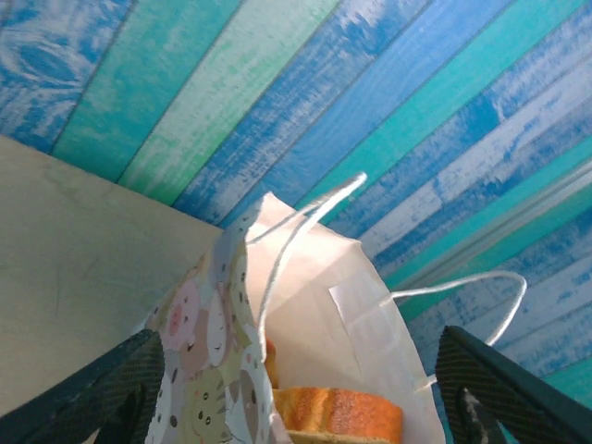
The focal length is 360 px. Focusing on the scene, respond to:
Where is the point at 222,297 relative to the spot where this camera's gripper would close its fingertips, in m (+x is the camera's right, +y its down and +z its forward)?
(-0.050, 0.016, 0.141)

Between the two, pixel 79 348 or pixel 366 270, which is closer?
pixel 366 270

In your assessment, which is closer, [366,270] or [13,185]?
[366,270]

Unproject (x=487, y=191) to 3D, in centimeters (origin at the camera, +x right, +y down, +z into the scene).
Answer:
(41.6, -6.9, 78.4)

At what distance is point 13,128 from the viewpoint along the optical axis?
1.551 ft

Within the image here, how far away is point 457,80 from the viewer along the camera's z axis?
1.889ft

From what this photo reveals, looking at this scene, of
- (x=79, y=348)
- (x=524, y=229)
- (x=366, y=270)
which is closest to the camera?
(x=366, y=270)

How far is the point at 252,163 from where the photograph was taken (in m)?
0.604

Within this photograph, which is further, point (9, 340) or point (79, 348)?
point (79, 348)

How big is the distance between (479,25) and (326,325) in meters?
0.485

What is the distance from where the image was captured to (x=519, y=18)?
52.3 centimetres

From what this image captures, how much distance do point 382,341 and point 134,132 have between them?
44.2 cm

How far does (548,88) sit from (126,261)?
2.414 feet

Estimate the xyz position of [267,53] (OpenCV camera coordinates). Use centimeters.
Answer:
(-4.0, -22.8, 48.4)

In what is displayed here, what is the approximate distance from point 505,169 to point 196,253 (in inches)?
25.18

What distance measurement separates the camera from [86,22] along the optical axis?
0.413 meters

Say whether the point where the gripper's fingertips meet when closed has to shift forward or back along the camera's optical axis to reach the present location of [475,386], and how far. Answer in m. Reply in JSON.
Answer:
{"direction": "back", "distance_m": 0.020}

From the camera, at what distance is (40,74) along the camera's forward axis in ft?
1.436

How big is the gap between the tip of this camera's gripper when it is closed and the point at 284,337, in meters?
0.289

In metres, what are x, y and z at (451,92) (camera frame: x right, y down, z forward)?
(0.253, -0.214, 0.588)

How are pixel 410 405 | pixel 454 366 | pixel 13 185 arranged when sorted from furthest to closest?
1. pixel 13 185
2. pixel 410 405
3. pixel 454 366

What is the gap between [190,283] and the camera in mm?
293

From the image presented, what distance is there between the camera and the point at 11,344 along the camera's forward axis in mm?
329

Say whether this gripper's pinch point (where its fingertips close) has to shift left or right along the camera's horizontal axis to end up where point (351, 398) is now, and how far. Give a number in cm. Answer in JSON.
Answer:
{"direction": "right", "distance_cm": 3.1}

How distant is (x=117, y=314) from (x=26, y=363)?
0.101 m

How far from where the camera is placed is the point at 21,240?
1.292ft

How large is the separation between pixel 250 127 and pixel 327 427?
0.447 meters
